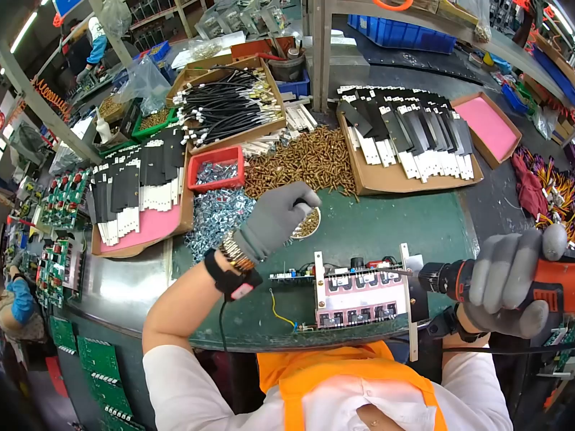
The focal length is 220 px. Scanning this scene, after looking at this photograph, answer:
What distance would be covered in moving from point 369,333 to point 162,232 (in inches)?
21.71

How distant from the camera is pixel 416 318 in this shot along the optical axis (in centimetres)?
30.0

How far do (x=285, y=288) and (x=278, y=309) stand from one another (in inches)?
1.87

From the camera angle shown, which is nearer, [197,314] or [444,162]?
[197,314]

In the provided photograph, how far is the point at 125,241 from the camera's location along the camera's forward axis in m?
0.524

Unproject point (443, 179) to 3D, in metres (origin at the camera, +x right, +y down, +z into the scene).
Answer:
(0.440, -0.099, 0.503)

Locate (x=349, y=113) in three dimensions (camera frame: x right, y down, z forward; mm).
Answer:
(171, -286, 553)

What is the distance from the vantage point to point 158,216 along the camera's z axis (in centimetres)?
52.5

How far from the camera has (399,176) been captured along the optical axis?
0.522 m

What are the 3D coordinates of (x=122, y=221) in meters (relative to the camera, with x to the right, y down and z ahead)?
(-0.497, 0.023, 0.530)

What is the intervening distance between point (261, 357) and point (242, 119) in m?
0.648

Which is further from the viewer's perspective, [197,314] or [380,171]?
[380,171]

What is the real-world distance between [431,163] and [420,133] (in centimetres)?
9.2

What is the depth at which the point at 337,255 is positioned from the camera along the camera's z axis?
477mm

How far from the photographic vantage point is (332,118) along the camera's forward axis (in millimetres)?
625

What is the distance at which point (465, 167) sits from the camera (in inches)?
19.46

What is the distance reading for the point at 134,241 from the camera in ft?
1.694

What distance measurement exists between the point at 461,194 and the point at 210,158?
72.0cm

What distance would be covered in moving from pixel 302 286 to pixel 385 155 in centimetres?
39.5

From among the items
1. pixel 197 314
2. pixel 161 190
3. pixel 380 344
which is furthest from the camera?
pixel 161 190

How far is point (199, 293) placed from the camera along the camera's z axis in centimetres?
28.4

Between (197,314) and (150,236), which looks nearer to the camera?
(197,314)

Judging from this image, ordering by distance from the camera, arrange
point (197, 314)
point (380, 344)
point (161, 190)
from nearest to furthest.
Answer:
point (197, 314) < point (380, 344) < point (161, 190)
